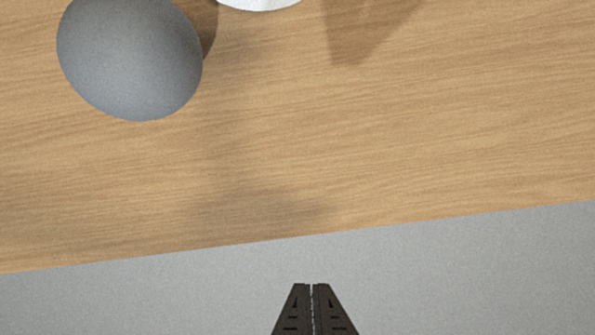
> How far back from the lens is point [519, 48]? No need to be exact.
The depth at point [519, 48] is 20 cm.
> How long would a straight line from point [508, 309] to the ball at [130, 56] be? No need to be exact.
From point [508, 309] to the ball at [130, 56] it is 170 cm.
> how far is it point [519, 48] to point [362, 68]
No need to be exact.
The vector from point [519, 48] to point [362, 68] has a length of 10 cm.
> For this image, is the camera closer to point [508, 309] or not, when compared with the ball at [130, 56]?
no
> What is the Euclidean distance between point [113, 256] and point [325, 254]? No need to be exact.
A string stretched from point [113, 256] to point [325, 254] would measure 102 cm.
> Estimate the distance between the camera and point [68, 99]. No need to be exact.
From the viewpoint of this photo, point [68, 99] is 21 cm away.
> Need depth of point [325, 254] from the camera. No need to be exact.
The depth of point [325, 254] is 123 cm.
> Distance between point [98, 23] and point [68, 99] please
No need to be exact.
The real-world distance between point [98, 23] and point [68, 99] is approximately 10 cm.
